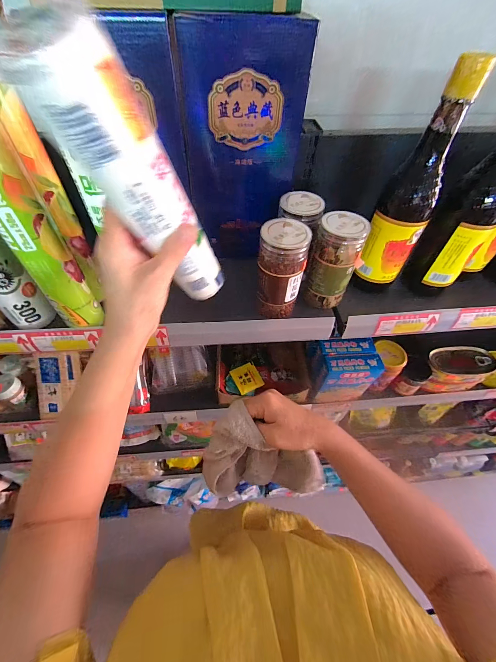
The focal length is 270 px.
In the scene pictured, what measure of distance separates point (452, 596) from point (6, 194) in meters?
0.54

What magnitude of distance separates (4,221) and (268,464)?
1.246 feet

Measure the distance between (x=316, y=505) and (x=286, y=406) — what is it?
92.3 cm

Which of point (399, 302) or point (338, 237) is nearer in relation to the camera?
point (338, 237)

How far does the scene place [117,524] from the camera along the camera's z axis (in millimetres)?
1307

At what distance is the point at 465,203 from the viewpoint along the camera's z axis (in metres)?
0.34

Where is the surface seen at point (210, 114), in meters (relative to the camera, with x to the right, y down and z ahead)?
(-0.043, -0.248, 0.308)

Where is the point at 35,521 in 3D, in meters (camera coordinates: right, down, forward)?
(-0.198, 0.177, 0.253)

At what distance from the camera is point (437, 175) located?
307mm

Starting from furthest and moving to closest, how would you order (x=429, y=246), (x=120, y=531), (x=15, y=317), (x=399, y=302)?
(x=120, y=531), (x=399, y=302), (x=429, y=246), (x=15, y=317)

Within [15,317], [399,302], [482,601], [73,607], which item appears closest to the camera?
[73,607]

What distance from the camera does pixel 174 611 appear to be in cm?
20.9

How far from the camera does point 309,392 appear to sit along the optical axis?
23.34 inches

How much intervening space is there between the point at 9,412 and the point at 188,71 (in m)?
0.69

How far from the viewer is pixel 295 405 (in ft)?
1.09

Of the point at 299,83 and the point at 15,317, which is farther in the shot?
the point at 15,317

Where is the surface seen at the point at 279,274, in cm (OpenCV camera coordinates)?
(3.6, -6.7, 32.4)

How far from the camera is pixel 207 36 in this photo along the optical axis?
0.27m

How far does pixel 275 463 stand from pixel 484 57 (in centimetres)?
45.9

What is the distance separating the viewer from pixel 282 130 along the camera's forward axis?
12.93 inches

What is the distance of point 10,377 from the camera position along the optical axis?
54.4 cm

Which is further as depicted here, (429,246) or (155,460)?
(155,460)

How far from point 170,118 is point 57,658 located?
1.517 ft
